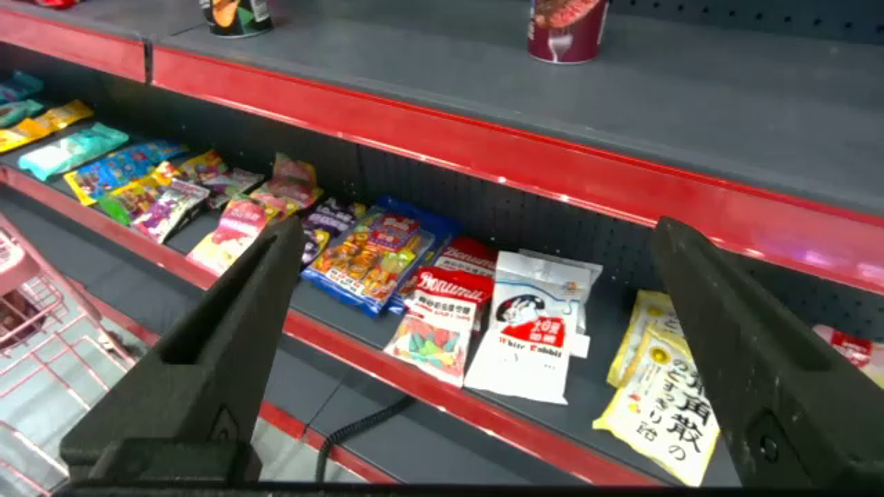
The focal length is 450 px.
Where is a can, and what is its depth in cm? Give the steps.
Location: (567, 25)
Edge pixels: (528, 31), (602, 31)
Apparent span = 602 - 528 = 74 px
Physical span ~ 6.5 cm
Depth = focal length * physical span / apparent span = 450 * 6.5 / 74 = 39.5 cm
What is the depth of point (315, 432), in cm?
101.9
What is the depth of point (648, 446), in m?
0.567
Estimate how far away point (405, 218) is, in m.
0.850
